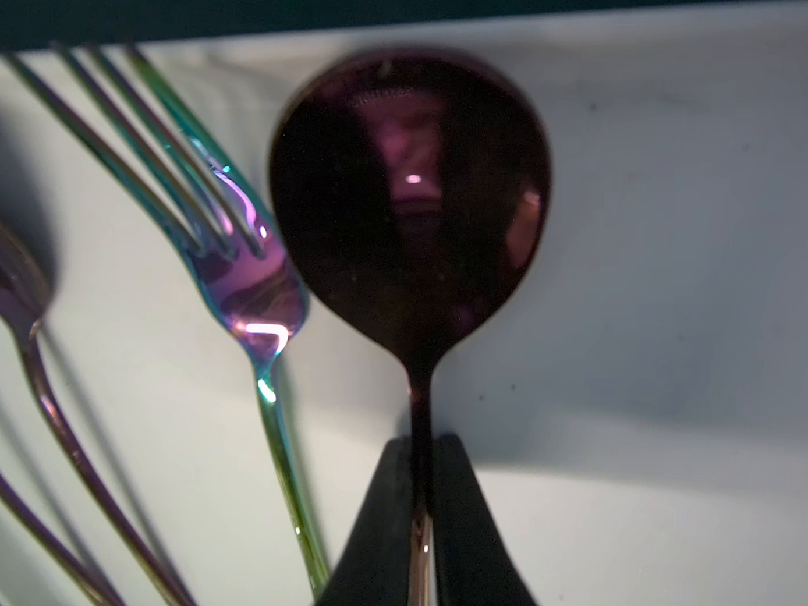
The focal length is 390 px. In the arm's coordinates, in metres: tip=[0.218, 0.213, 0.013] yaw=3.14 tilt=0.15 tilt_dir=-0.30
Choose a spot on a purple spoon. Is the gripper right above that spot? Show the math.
Purple spoon: at (408, 203)
Going straight down, the gripper lands at: (432, 473)
Offset right in the image ≈ -0.005 m
Offset up in the image ≈ 0.065 m
Image right, in the arm's axes = (cos(yaw), sin(yaw)) = (cos(3.14), sin(3.14)) = (-1.000, 0.002)
Image up, in the arm's axes = (-sin(yaw), cos(yaw)) = (-0.002, -1.000)
Move = offset right · image right + offset up · image up = -0.005 · (-1.000, 0.002) + 0.065 · (-0.002, -1.000) = (0.005, -0.065) m
Target = tip + move = (0.218, 0.213) + (0.005, -0.065) = (0.223, 0.148) m
Length of the move = √(0.005² + (-0.065)²) = 0.065 m
Lined up (within 0.02 m)? 0.065 ≥ 0.02, so no
